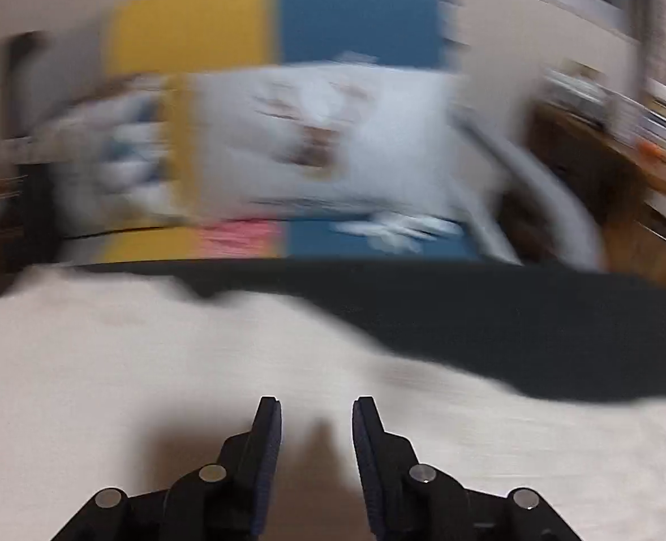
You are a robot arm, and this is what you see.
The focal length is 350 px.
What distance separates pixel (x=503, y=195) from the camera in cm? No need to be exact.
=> about 110 centimeters
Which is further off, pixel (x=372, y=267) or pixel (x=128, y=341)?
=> pixel (x=372, y=267)
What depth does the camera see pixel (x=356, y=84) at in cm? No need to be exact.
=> about 56 centimeters
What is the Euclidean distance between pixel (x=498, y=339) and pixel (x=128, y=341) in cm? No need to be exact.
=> about 25 centimeters
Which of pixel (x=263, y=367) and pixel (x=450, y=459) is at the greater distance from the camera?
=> pixel (x=263, y=367)
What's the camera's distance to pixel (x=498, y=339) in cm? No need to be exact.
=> about 21 centimeters
